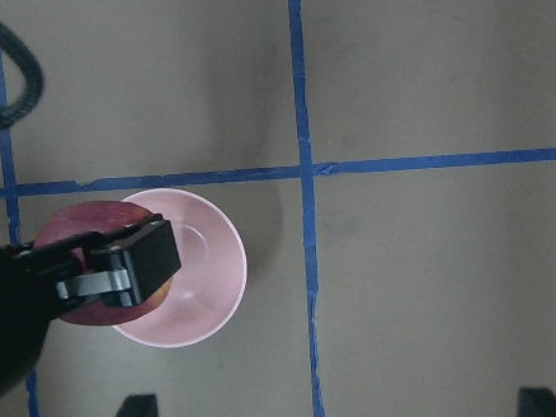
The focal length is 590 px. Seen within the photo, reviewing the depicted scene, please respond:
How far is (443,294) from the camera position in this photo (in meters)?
0.494

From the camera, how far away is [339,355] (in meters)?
0.503

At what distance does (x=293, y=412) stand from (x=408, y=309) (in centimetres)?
13.2

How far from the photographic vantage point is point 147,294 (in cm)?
29.0

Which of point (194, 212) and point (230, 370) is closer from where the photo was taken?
point (194, 212)

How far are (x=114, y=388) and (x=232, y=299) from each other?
0.489 feet

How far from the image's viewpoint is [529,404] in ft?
0.455

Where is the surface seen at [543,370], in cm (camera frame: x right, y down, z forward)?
(22.7, 13.8, 50.2)

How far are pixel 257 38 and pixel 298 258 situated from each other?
183mm

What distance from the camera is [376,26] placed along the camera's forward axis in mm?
467

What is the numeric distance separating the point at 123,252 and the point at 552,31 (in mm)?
385

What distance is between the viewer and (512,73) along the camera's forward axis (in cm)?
47.1

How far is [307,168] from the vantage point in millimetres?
483

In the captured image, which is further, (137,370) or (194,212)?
(137,370)

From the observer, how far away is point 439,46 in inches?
18.45

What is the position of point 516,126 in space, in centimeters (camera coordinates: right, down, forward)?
(19.4, -6.7, 47.6)

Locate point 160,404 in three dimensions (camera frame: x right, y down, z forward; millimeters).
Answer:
(-100, 168, 511)

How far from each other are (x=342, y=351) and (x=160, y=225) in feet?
0.790

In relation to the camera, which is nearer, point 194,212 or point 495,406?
point 194,212

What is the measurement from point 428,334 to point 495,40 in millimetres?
249

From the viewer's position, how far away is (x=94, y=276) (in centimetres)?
27.1
